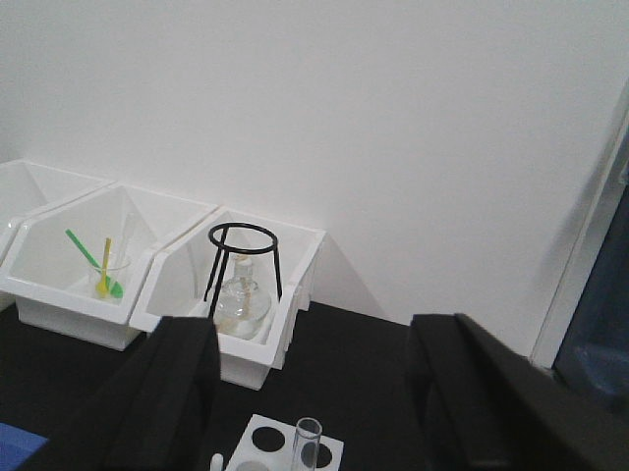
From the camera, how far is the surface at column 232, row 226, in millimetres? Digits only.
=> 602
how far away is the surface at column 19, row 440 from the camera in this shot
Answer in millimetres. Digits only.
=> 374
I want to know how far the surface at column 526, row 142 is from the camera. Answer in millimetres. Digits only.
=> 597
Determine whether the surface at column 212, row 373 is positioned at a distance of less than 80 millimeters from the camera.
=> No
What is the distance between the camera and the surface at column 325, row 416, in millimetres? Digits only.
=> 504
